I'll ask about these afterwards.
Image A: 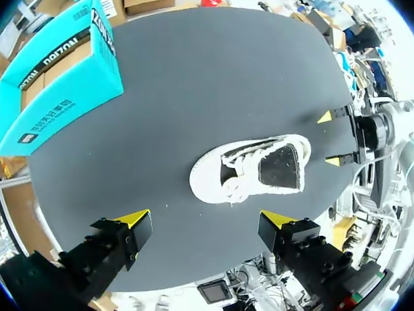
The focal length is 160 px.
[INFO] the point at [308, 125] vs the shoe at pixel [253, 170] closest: The shoe at pixel [253, 170].
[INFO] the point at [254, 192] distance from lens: 225 millimeters.
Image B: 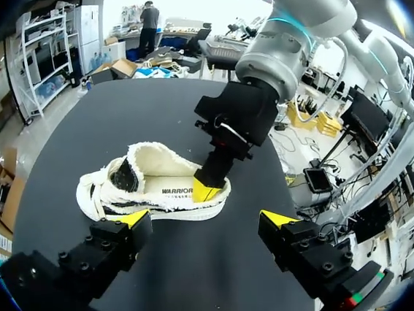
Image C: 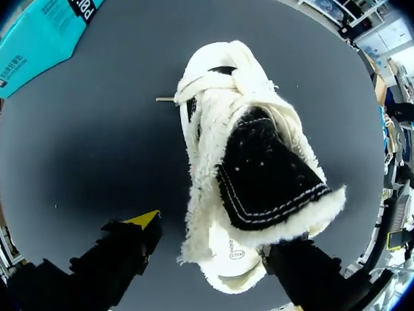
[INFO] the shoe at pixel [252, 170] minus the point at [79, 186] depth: -82 millimeters.
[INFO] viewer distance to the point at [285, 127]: 84 millimeters.
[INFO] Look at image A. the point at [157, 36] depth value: 268 millimeters.
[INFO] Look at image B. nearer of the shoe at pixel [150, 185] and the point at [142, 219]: The point at [142, 219].
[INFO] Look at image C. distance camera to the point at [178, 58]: 164 millimeters.
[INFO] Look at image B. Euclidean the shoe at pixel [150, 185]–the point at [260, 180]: 220 millimeters.
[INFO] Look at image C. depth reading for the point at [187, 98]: 113 millimeters.
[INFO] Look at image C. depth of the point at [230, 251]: 136 millimeters.
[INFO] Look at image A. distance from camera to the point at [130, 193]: 270 millimeters.
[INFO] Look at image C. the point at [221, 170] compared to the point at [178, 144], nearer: The point at [221, 170].
